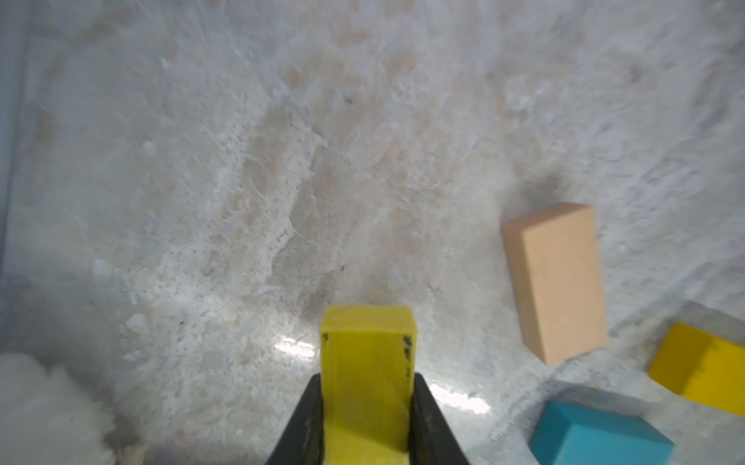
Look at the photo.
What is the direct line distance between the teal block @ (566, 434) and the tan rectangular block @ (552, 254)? roughly 0.083 metres
